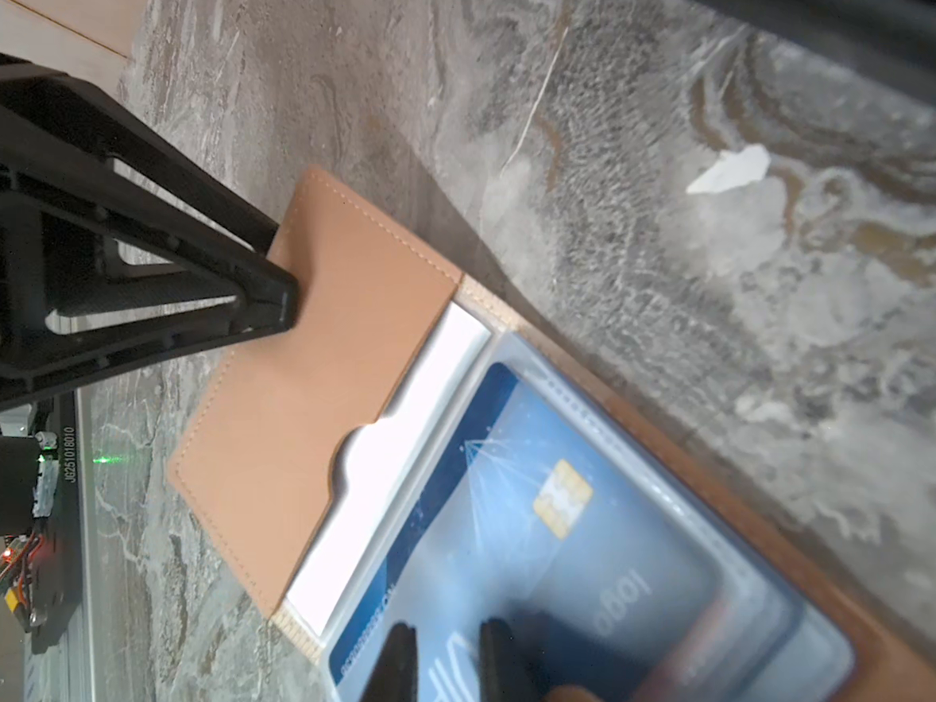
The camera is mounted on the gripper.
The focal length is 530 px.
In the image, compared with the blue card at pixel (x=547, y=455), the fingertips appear lower.
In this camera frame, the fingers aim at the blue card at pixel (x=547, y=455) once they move up.
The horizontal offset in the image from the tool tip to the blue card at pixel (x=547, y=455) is 19 millimetres right.
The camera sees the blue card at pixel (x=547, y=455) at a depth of 98 millimetres.
